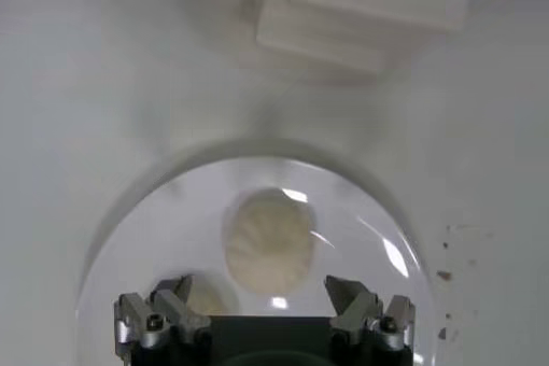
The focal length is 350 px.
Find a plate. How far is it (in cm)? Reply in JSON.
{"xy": [164, 243], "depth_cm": 31.0}
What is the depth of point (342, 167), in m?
0.337
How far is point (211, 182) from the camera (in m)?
0.310
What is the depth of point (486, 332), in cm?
34.2
